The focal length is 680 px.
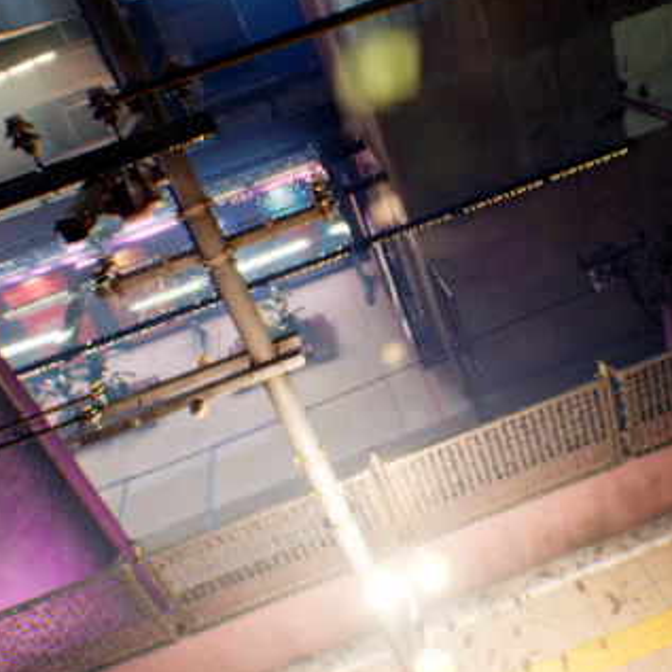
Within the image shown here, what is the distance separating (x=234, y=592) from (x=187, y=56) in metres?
48.0

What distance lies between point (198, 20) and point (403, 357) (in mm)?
31595

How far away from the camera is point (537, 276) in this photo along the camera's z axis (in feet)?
61.5

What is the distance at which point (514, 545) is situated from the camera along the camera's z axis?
7571mm

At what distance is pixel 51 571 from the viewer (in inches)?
355

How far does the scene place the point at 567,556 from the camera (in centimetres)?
772

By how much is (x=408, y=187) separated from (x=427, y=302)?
448 centimetres

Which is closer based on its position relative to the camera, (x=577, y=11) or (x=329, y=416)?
(x=577, y=11)

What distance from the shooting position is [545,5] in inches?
602

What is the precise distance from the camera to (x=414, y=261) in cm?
1970

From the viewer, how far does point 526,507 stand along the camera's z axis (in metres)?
7.33

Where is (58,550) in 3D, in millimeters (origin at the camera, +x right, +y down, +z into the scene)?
(-3415, 2627, 8991)

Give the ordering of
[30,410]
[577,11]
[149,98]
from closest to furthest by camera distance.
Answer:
[149,98] → [30,410] → [577,11]

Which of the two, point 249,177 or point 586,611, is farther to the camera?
point 249,177

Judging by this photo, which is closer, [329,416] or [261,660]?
[261,660]

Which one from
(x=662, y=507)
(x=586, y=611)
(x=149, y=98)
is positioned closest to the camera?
(x=149, y=98)

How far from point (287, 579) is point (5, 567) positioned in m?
3.67

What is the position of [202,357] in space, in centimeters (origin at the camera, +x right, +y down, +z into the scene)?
(-105, 15, 560)

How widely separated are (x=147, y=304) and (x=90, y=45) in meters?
23.1

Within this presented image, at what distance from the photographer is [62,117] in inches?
1804

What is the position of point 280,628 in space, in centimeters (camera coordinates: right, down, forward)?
(-55, 313, 764)

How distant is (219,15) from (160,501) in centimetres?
3429

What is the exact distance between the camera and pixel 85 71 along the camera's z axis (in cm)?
4474
